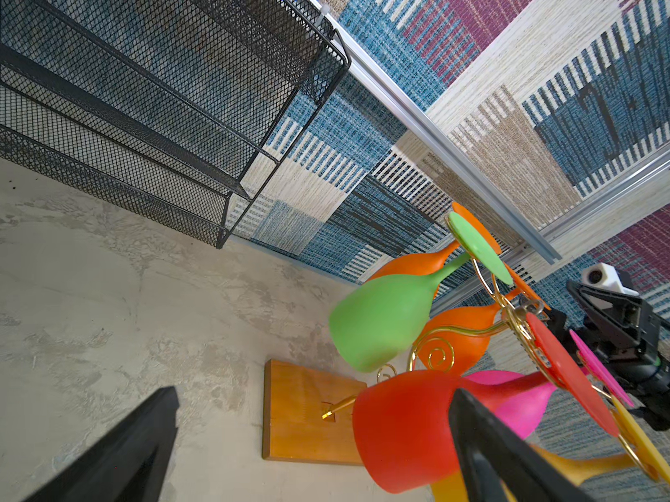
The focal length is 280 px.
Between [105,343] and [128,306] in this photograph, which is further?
[128,306]

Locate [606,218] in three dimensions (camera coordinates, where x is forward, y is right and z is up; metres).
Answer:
(0.767, 0.676, 0.079)

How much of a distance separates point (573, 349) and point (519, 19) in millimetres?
449

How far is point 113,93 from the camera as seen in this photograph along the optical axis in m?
0.370

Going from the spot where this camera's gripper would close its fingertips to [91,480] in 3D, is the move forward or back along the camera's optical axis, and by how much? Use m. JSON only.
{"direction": "back", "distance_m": 0.040}

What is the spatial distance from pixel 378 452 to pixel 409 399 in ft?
0.159

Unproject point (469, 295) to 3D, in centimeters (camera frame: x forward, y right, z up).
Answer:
(95.6, 42.9, -13.4)

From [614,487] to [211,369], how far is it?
2.704ft

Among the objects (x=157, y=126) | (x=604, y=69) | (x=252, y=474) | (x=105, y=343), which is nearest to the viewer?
(x=105, y=343)

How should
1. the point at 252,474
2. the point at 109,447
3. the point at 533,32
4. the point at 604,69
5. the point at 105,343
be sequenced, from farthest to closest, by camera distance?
1. the point at 604,69
2. the point at 533,32
3. the point at 252,474
4. the point at 105,343
5. the point at 109,447

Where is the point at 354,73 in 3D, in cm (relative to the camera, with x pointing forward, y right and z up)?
(38.5, 2.5, 22.9)

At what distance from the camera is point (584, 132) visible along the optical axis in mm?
620

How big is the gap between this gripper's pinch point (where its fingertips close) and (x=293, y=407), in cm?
36.4

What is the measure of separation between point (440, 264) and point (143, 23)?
1.580 feet

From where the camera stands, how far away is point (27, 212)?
1.105ft

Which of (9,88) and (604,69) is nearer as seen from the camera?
(9,88)

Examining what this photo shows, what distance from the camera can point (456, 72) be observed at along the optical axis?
475mm

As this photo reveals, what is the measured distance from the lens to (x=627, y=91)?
0.569 m

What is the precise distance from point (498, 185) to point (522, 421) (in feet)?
1.631

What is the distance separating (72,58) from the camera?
1.099ft

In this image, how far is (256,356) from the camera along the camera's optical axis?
0.446 m

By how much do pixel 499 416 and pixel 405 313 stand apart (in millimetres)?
196

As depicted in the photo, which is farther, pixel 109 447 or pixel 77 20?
pixel 77 20

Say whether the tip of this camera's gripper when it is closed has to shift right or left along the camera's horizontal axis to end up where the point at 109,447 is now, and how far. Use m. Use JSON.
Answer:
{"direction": "left", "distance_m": 0.044}

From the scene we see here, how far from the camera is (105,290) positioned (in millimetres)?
348

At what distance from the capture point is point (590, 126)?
24.04 inches

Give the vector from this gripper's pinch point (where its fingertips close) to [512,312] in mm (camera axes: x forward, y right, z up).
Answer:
(210, 187, -10)
